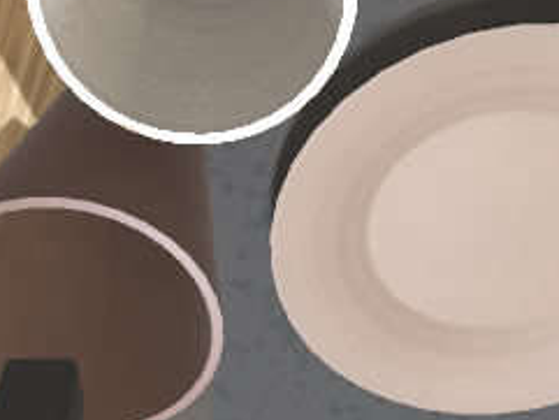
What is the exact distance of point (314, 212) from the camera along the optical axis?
12.97 inches

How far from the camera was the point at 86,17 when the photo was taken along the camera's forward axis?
0.23 metres

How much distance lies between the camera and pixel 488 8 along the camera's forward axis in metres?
0.30

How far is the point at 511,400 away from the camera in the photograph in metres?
0.38

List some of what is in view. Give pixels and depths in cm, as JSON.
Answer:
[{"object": "plate", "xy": [511, 216], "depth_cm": 34.3}]

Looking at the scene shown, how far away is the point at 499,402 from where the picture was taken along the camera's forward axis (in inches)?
15.01

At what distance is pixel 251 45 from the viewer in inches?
9.98
